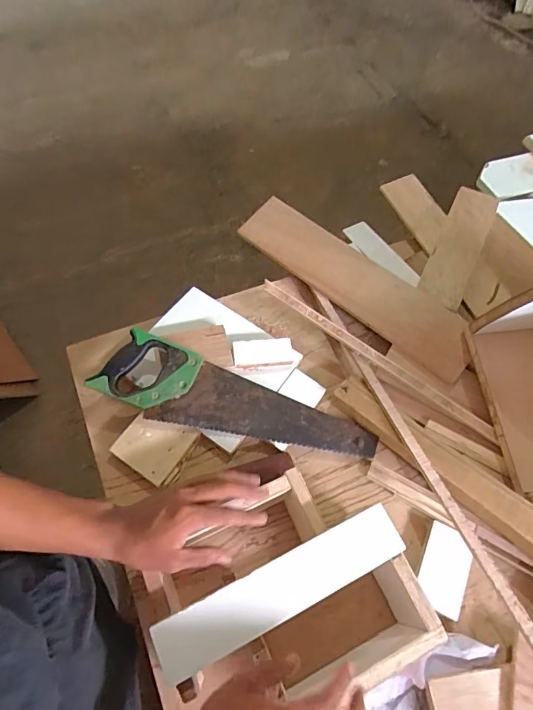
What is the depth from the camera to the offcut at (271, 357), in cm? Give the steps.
Edge pixels: (233, 359), (302, 355)
Actual size parallel to the image plane ≈ 11.6 cm
Size in pixels = √((302 - 233)² + (359 - 355)²) = 69 px
Focal length ≈ 430 px
Depth = focal length · actual size / size in pixels = 430 · 11.6 / 69 = 72.3 cm
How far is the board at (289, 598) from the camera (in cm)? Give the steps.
Edge pixels: (157, 659), (393, 524)
Actual size parallel to the image plane ≈ 30.5 cm
Size in pixels = √((393 - 157)² + (659 - 524)²) = 272 px
Depth = focal length · actual size / size in pixels = 430 · 30.5 / 272 = 48.2 cm
